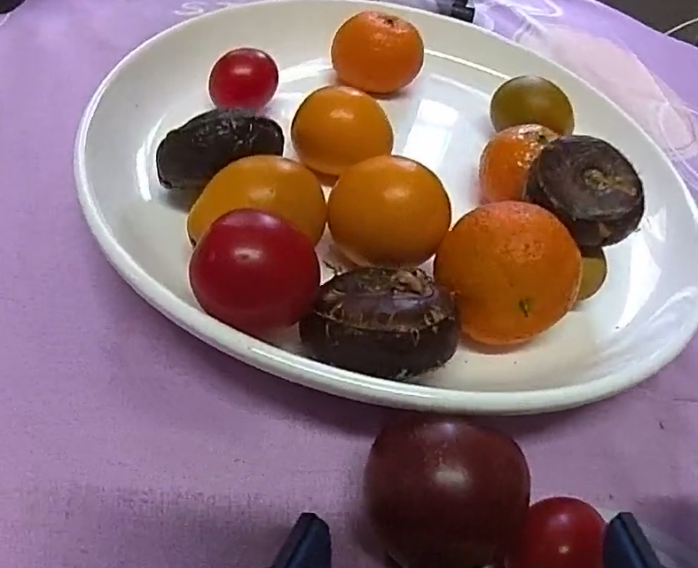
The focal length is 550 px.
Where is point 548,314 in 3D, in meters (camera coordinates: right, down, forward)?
(0.058, 0.008, 0.151)

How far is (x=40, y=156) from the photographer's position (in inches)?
7.92

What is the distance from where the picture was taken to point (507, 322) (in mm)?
150

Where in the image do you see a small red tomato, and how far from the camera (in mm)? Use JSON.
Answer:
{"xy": [552, 549], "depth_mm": 113}

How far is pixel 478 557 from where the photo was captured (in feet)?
0.37

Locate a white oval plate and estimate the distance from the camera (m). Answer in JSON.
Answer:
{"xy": [650, 337], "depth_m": 0.161}

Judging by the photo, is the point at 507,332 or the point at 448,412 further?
the point at 507,332

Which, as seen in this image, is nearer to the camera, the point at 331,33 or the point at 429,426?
the point at 429,426

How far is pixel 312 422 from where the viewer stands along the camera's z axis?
0.15m

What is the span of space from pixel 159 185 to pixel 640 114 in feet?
1.05

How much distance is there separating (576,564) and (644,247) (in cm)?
15.3

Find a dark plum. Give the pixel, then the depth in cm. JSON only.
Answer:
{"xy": [445, 496], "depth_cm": 11.1}

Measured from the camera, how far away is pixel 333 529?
0.430 feet

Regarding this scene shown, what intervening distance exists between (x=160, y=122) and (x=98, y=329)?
0.10 m

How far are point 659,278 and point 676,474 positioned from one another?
0.262 feet

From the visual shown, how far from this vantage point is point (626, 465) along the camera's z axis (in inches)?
6.17

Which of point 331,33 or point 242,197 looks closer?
point 242,197

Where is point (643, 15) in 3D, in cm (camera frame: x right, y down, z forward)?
(56.4, -59.8, 92.7)

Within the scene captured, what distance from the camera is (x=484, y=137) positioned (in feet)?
0.84

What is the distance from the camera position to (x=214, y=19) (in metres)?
0.24
